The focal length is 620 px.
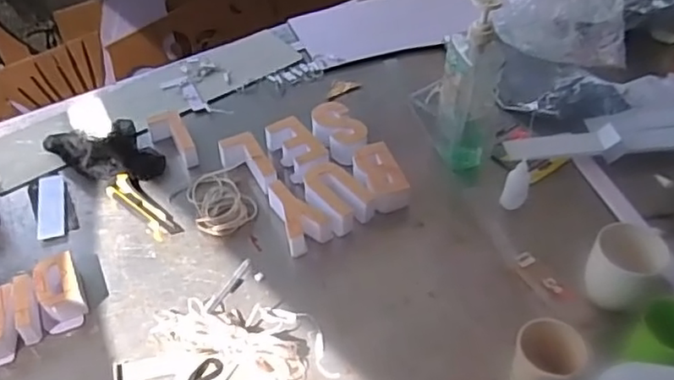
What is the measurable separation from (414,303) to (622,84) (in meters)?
0.679

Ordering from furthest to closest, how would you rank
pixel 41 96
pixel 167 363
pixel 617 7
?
pixel 41 96
pixel 617 7
pixel 167 363

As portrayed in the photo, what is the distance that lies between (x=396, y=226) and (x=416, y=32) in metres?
0.507

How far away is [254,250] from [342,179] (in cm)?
17.7

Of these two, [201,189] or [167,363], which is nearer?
[167,363]

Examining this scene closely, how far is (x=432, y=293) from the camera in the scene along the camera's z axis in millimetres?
888

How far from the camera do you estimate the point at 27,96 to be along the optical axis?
1.859 metres

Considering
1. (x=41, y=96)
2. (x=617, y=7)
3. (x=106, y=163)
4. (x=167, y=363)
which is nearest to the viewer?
(x=167, y=363)

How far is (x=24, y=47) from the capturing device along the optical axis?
1.795 m

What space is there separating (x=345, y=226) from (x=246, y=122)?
353 mm

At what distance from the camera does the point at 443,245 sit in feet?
3.140

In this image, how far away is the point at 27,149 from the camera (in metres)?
1.100

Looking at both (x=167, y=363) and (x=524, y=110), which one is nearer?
(x=167, y=363)

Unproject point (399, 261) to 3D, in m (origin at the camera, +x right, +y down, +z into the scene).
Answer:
(0.092, 0.107, 0.928)

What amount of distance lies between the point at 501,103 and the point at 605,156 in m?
0.202

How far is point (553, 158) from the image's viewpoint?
1.068 meters

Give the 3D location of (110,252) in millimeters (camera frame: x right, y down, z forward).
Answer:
(-341, 94, 922)

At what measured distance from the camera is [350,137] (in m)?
1.052

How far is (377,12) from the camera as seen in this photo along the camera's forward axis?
1.407 m

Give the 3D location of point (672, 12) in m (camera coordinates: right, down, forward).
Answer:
(0.672, -0.356, 1.278)

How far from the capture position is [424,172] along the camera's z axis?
3.540ft

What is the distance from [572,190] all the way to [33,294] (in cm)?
83.1

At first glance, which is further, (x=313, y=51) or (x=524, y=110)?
(x=313, y=51)
